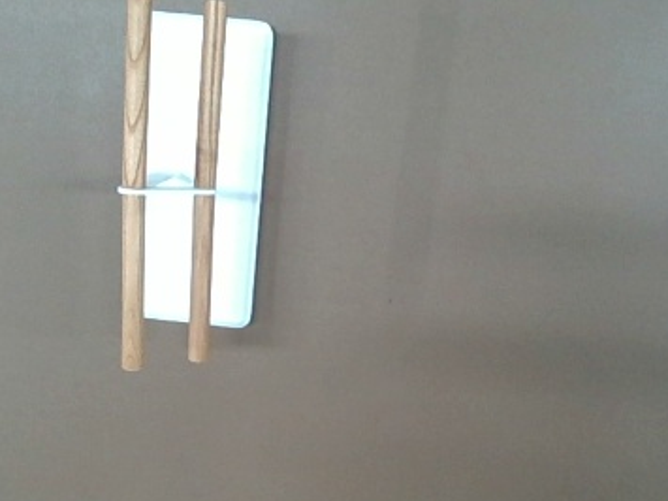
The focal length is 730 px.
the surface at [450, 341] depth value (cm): 60
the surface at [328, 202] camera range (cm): 59
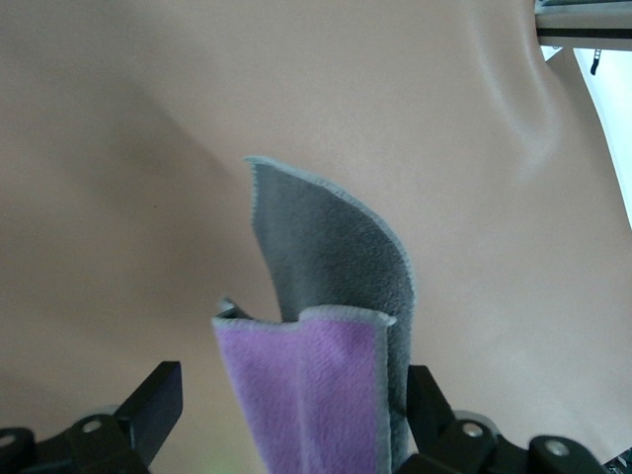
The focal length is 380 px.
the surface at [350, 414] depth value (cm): 16
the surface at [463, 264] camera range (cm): 57
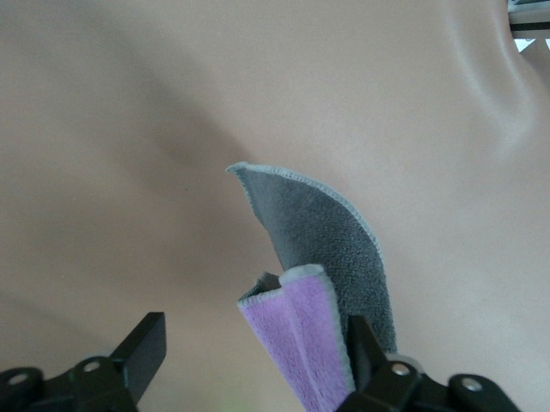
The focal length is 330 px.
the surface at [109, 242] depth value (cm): 47
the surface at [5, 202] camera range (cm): 43
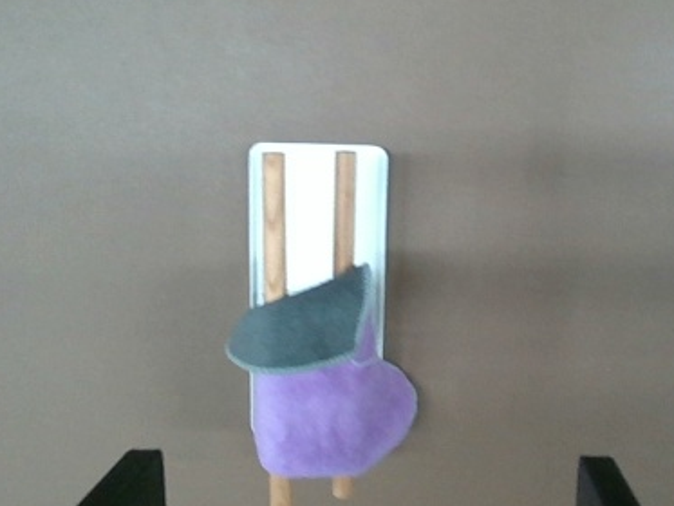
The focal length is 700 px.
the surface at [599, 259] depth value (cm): 55
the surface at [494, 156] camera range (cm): 54
